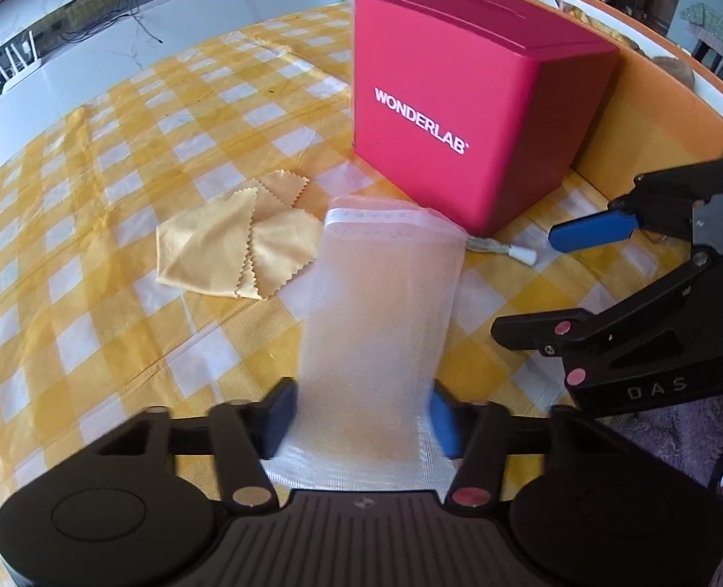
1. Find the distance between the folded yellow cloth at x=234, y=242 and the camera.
19.6cm
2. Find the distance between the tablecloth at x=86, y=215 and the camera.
22.2cm
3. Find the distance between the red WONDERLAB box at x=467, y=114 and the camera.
15.4cm
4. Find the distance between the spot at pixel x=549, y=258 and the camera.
20.3cm
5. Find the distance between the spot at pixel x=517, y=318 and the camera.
15.7cm
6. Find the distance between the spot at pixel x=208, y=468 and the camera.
13.7cm
